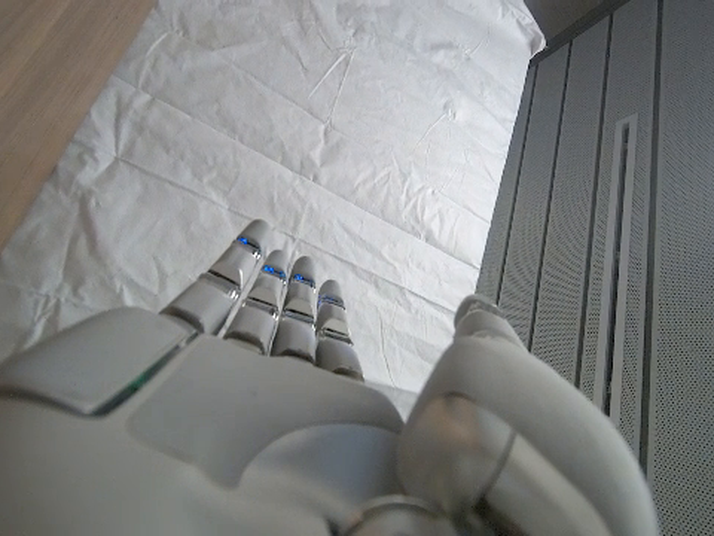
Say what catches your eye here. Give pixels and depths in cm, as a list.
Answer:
- backdrop (311, 119): 64.9 cm

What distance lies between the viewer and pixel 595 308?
128.8cm

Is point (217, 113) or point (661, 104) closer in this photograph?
point (217, 113)

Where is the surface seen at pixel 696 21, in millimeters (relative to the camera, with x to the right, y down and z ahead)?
(1413, -947, 1444)

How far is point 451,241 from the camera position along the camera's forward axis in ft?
2.657

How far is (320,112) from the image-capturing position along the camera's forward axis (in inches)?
25.96

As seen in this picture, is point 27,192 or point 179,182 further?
point 179,182

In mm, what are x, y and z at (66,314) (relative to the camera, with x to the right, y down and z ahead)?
(-379, 57, 416)

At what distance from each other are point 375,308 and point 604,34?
6.723 feet

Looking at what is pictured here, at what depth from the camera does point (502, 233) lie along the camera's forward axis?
1769 millimetres

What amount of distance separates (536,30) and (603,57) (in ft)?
3.243

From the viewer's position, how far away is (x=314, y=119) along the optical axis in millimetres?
652

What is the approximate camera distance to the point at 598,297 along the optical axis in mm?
1294

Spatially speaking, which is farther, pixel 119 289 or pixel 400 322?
pixel 400 322

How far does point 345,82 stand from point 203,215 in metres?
0.394

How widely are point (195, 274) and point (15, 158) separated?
230 millimetres

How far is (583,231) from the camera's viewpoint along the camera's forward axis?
144.4 cm

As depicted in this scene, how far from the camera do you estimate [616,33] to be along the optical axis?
1732 mm
